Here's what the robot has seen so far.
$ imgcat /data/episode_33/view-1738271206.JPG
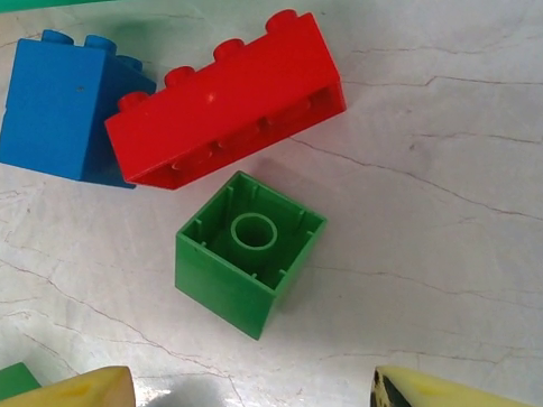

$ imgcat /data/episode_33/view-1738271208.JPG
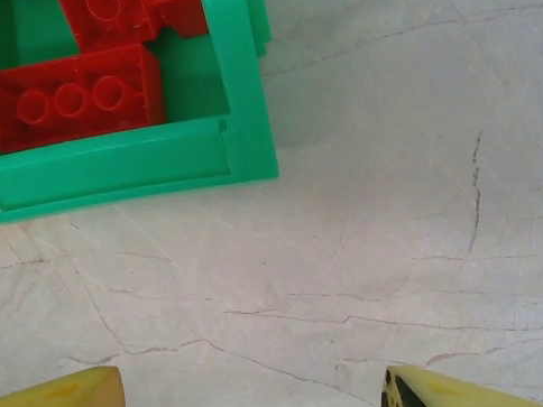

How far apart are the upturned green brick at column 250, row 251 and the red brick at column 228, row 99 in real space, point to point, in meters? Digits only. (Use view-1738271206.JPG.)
0.041
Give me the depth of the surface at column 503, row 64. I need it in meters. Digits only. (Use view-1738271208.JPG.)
0.171
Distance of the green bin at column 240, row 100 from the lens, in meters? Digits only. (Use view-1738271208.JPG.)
0.128
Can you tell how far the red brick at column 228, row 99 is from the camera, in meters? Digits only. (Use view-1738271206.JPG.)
0.114
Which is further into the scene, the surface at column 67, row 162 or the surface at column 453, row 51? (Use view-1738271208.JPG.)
surface at column 453, row 51
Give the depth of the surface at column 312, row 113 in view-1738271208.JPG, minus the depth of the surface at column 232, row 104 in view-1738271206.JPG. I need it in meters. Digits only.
0.065
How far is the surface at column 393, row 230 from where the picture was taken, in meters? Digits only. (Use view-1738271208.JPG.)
0.174
